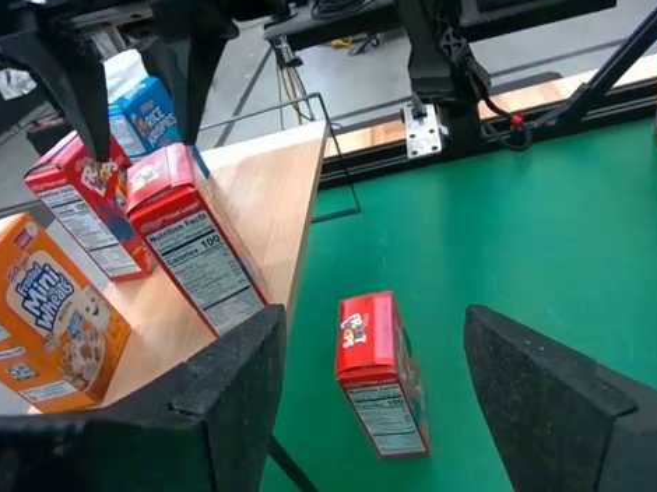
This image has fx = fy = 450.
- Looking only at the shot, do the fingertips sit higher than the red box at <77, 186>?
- no
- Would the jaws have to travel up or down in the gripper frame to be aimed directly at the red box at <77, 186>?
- down
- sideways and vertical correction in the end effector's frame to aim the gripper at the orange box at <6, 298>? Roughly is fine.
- left 20 centimeters, down 6 centimeters
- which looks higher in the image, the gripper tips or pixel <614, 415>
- the gripper tips
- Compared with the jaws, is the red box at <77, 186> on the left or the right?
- left
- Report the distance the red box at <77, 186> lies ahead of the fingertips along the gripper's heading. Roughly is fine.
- approximately 25 centimeters
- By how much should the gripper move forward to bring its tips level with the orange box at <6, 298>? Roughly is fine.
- approximately 14 centimeters
